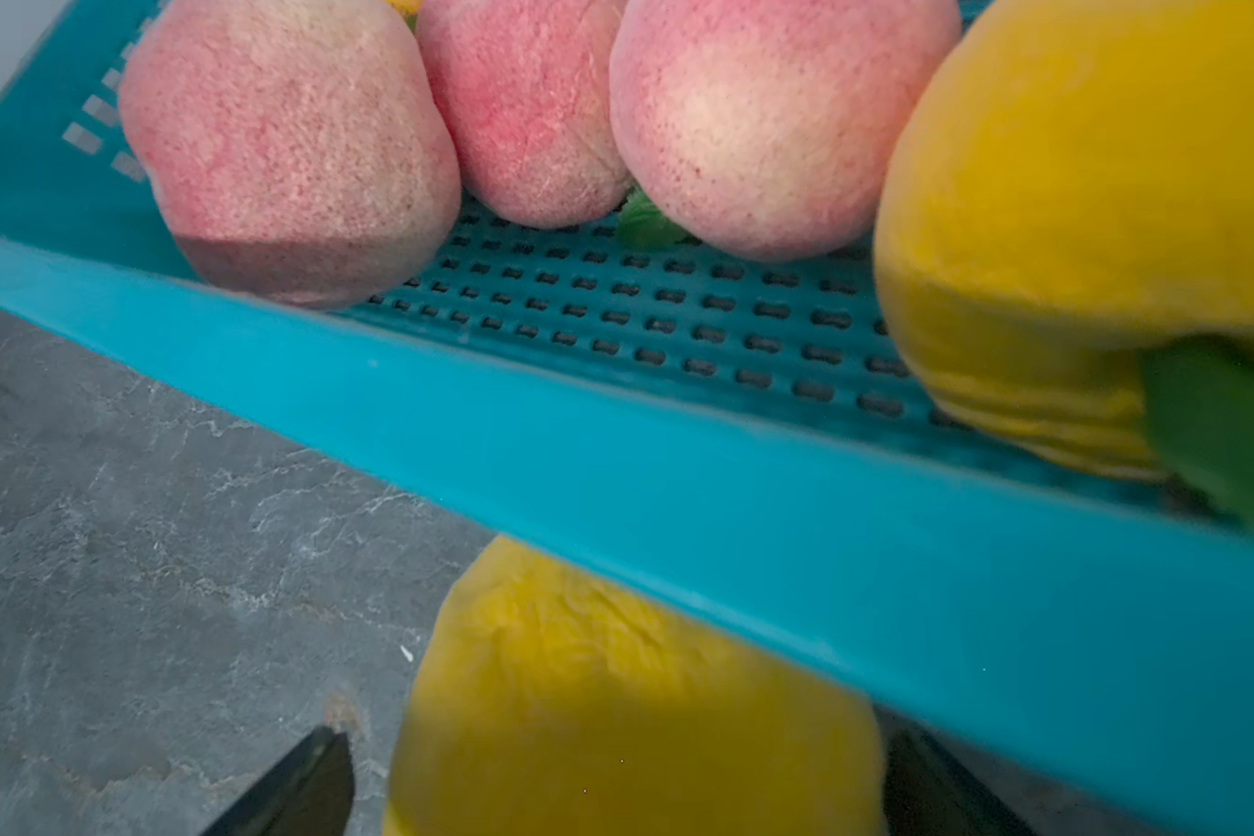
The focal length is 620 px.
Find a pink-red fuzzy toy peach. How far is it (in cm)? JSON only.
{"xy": [286, 134], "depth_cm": 13.0}
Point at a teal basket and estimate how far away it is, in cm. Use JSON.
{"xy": [897, 542], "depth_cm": 3.7}
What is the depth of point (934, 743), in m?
0.08
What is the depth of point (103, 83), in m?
0.20
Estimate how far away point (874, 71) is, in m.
0.11
